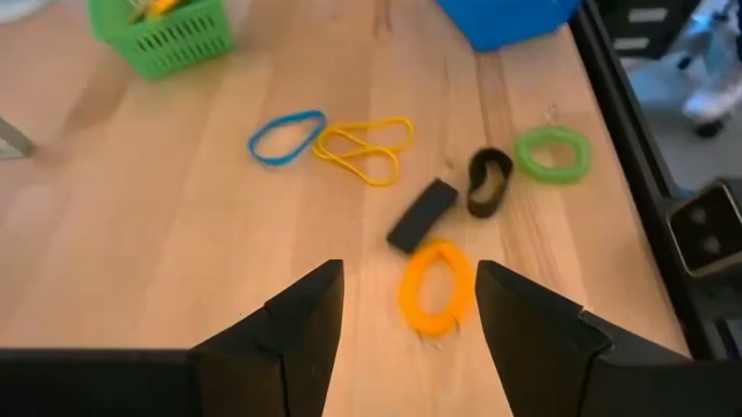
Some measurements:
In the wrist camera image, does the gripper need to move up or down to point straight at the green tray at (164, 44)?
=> Up.
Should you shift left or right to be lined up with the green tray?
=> Left.
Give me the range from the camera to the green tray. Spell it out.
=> Thirty-four centimetres.
